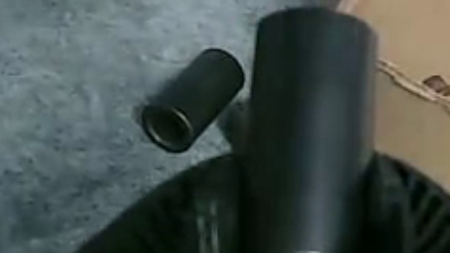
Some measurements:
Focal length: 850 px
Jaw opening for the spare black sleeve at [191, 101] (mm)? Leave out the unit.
19
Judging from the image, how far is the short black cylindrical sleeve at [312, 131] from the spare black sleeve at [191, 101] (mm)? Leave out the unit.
137
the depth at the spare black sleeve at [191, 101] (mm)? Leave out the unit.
256
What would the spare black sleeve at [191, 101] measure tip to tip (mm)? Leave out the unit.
37
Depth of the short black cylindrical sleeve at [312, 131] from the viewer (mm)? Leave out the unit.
126
